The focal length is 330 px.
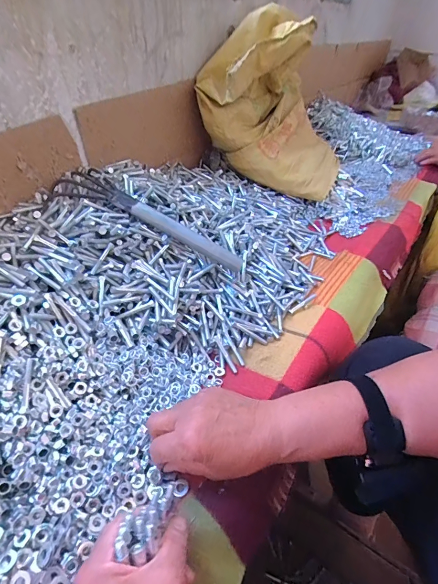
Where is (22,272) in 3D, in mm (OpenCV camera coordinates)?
(-242, -24, 412)

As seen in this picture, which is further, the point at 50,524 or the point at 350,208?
the point at 350,208

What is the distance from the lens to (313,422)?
307 mm

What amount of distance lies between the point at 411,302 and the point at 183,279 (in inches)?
35.03

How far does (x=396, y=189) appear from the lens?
36.79 inches

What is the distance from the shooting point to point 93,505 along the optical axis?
1.056 feet

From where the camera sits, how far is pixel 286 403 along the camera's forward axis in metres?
0.33

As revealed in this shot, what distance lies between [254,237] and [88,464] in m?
0.43

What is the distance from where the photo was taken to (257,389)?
1.368 feet

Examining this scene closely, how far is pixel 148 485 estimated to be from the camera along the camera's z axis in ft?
1.10

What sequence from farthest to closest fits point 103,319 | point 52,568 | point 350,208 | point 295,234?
point 350,208, point 295,234, point 103,319, point 52,568

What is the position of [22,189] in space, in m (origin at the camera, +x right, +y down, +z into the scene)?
(-0.305, -0.159, 0.521)

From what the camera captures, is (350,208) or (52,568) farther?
(350,208)

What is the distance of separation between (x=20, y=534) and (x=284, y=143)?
832 millimetres

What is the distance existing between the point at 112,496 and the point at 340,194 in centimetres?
80.0

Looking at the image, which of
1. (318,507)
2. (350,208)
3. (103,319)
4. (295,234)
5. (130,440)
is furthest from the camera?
(350,208)

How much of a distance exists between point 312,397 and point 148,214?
0.34 metres

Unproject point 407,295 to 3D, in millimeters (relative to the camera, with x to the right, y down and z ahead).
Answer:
(605, 11, 1054)

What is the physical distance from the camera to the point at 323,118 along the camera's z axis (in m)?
1.23

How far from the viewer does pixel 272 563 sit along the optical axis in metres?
0.64

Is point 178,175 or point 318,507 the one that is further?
point 178,175

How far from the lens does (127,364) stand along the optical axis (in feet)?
1.30

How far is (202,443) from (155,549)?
8.0 cm
